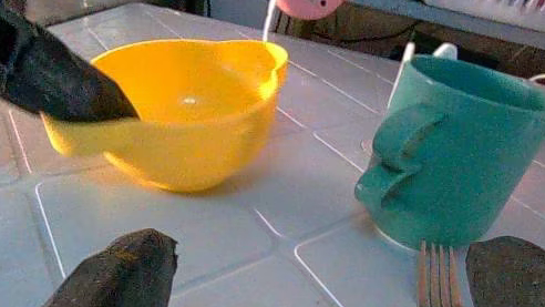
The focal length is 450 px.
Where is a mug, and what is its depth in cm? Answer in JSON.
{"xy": [456, 145], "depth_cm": 20.7}
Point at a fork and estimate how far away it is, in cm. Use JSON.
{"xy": [452, 306], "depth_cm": 21.5}
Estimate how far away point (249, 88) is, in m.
0.285
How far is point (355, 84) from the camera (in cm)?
51.7
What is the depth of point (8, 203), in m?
0.220
